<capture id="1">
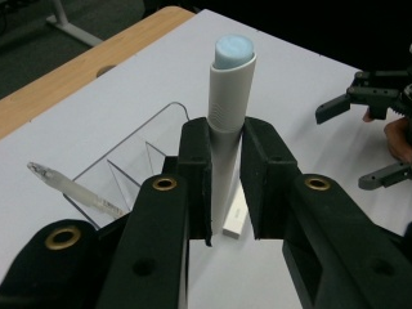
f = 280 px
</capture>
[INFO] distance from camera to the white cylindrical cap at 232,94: 9.3 cm
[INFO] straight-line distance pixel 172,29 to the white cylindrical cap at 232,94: 52.5 cm
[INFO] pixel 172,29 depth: 55.9 cm
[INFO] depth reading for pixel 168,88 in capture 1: 43.2 cm
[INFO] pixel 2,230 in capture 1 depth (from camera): 29.6 cm
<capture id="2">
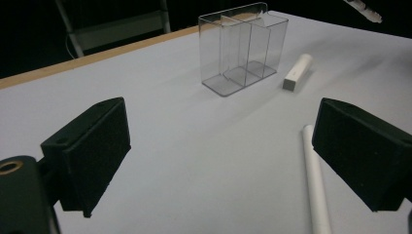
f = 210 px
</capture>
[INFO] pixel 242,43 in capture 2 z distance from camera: 27.8 cm
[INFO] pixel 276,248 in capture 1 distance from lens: 28.8 cm
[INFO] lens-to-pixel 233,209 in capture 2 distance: 18.3 cm
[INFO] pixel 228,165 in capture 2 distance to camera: 22.0 cm
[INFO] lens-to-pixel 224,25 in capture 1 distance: 53.4 cm
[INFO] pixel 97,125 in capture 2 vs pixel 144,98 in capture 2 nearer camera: Pixel 97,125 in capture 2
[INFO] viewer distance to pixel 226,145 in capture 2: 24.0 cm
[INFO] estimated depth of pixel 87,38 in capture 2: 164.7 cm
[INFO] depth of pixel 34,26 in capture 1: 179.7 cm
